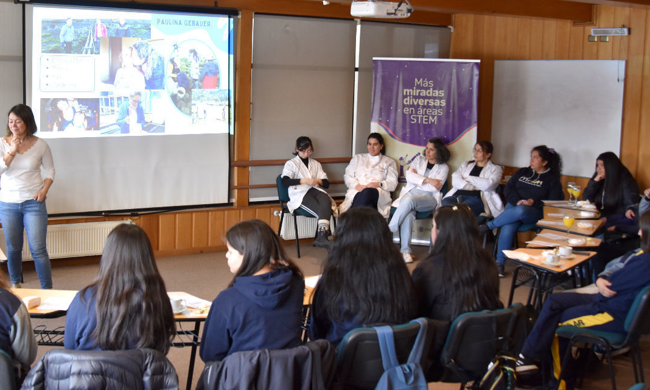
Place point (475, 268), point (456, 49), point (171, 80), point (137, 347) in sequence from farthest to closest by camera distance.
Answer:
point (456, 49) → point (171, 80) → point (475, 268) → point (137, 347)

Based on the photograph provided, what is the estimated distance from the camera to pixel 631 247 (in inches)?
227

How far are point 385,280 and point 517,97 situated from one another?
5088mm

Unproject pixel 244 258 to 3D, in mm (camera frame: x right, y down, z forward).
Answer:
(-311, 243, 2679)

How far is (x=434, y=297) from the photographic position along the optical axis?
10.3ft

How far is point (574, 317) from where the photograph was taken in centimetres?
384

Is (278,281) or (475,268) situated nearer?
(278,281)

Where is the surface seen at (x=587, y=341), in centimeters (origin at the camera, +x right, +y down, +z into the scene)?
(137, 76, 367)

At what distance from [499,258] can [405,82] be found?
2167mm

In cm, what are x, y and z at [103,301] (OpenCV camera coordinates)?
(-80, 38, 250)

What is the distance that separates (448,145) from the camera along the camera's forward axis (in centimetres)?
740

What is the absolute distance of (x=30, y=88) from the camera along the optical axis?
19.3ft

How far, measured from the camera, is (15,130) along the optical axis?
4.94 m

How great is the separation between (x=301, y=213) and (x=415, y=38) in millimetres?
2481

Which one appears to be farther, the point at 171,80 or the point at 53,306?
the point at 171,80

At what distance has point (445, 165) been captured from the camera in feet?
23.6

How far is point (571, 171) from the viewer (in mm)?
6981

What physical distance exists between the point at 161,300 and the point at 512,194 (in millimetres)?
4733

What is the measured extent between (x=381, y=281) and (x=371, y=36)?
16.7 ft

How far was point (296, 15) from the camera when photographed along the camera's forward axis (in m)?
7.15

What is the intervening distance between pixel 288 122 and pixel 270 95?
341 millimetres

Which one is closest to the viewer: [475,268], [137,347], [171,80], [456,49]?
[137,347]

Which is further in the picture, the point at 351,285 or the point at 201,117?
the point at 201,117
